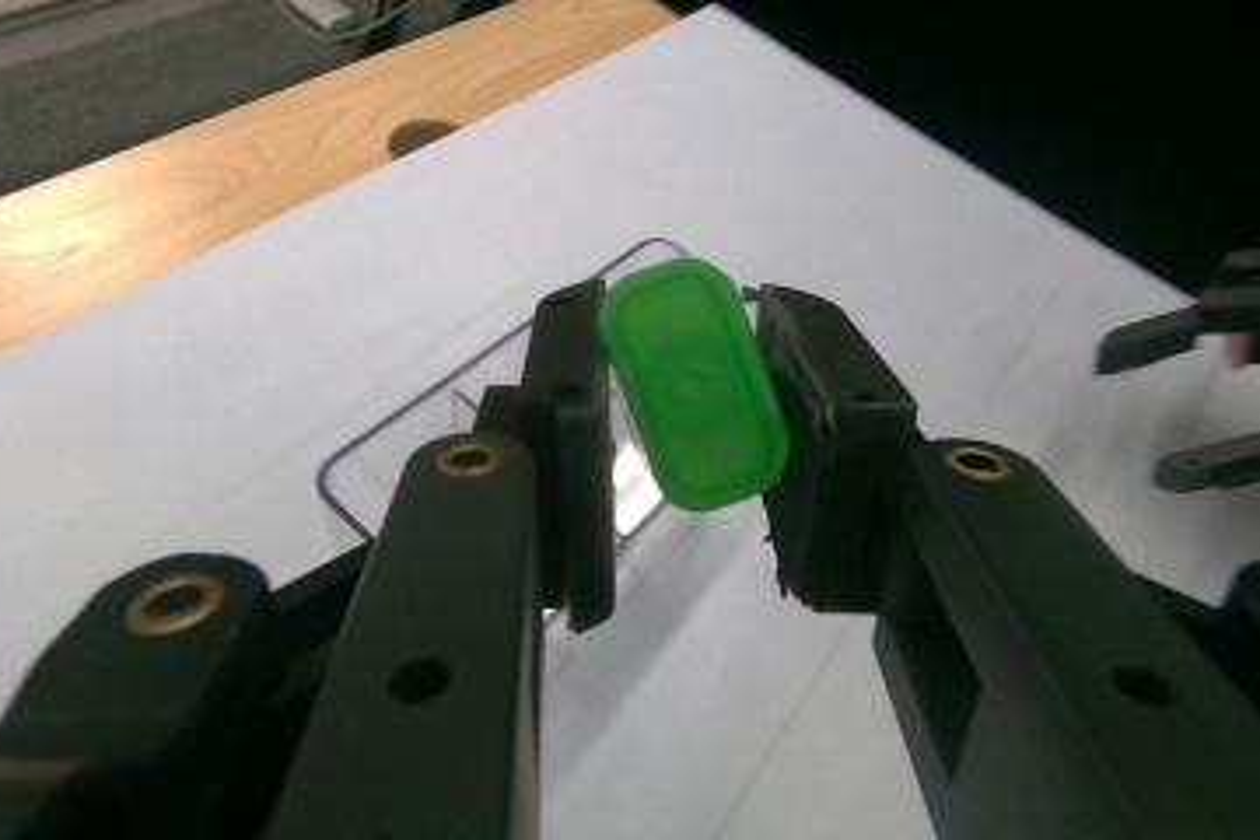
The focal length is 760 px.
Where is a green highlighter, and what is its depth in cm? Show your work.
Position in the image: (673, 323)
Edges: (652, 267), (739, 500)
Apparent span = sqrt((739 - 652)^2 + (500 - 267)^2) = 249 px
Actual span ≈ 3.2 cm
Depth = focal length * actual span / apparent span = 760 * 3.2 / 249 = 9.8 cm
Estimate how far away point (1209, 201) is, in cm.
53.4
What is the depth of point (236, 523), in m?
0.258
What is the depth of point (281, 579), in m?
0.251
